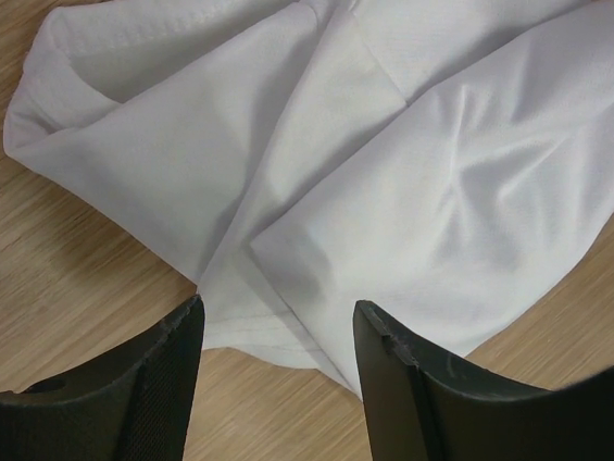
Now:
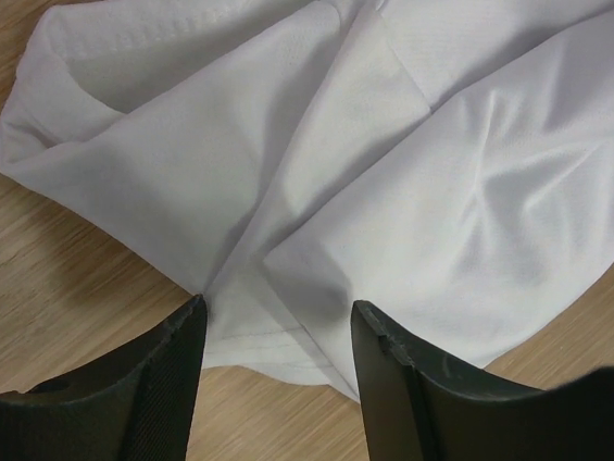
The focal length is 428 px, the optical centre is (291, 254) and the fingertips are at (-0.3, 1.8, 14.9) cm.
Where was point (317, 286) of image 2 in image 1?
[302, 271]
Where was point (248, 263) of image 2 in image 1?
[237, 247]
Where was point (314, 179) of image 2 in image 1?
[297, 168]
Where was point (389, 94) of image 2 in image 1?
[365, 88]
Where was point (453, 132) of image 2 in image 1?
[427, 123]
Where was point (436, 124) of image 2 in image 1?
[411, 116]
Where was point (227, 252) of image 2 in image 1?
[218, 238]
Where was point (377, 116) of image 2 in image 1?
[355, 109]
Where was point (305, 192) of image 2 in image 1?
[289, 180]
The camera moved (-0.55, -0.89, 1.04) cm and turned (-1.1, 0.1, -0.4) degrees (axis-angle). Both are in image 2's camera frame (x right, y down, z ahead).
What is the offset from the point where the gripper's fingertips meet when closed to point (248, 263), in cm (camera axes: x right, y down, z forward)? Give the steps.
Same point in image 1: (237, 247)
Lens distortion: small
Without the rotation = (237, 247) rotated by (1.1, -0.1, 0.4) degrees = (236, 238)
Parallax in y = 238 − 263 = -25 px
Pixels from centre = 238 − 254 = -16 px
Depth = (focal length × move down − pixels from centre × move ahead) ÷ parallax = (428 × (-0.89) − (-16) × 1.04) ÷ (-25) = (-380.92 − (-16.64)) ÷ (-25) = -364.28 ÷ (-25) = 14.6 cm
Right of the camera = (x − centre x) × depth ÷ focal length = (248 − 291) × 14.6 ÷ 428 = -1.5 cm
Down from the camera = (y − centre y) × depth ÷ focal length = (263 − 254) × 14.6 ÷ 428 = 0.3 cm
Offset = (right, down, depth) − fingertips = (-1.5, 0.3, 14.6) − (-0.3, 1.8, 14.9) = (-1.2, -1.5, -0.3) cm
Between the fingers? maybe
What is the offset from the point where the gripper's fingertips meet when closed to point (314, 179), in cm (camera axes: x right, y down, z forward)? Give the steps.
Same point in image 1: (297, 168)
Lens distortion: small
Without the rotation = (297, 168) rotated by (1.1, -0.1, 0.4) degrees = (297, 159)
Parallax in y = 159 − 179 = -20 px
Pixels from centre = 159 − 254 = -95 px
Depth = (focal length × move down − pixels from centre × move ahead) ÷ parallax = (428 × (-0.89) − (-95) × 1.04) ÷ (-20) = (-380.92 − (-98.8)) ÷ (-20) = -282.12 ÷ (-20) = 14.1 cm
Right of the camera = (x − centre x) × depth ÷ focal length = (314 − 291) × 14.1 ÷ 428 = 0.8 cm
Down from the camera = (y − centre y) × depth ÷ focal length = (179 − 254) × 14.1 ÷ 428 = -2.5 cm
Offset = (right, down, depth) − fingertips = (0.8, -2.5, 14.1) − (-0.3, 1.8, 14.9) = (1.1, -4.3, -0.8) cm
Between the fingers? no
